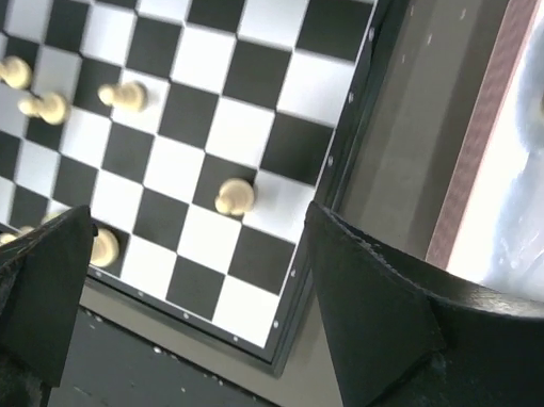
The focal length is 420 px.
[request] Which way should a virtual pan shift the view, left or right, so that the white pawn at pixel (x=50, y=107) drifts toward the centre?
[reply] left
[request] Would a person facing the camera need to reach to their left to get the white pawn?
[reply] no
